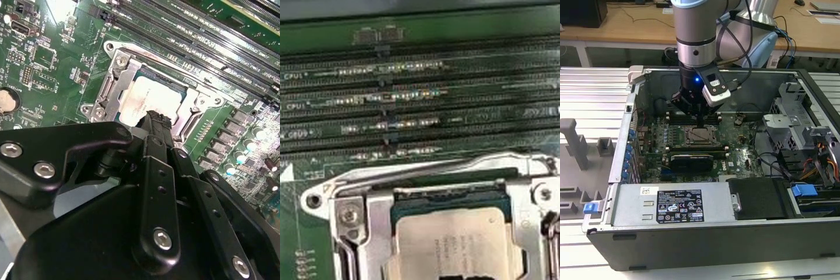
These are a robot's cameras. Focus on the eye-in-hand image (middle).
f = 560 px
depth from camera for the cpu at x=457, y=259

roughly 19.7 cm

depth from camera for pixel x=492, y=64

roughly 19.7 cm

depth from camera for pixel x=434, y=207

roughly 19.6 cm

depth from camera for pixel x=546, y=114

roughly 20.1 cm

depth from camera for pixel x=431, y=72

roughly 19.6 cm

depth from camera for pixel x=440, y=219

roughly 19.5 cm

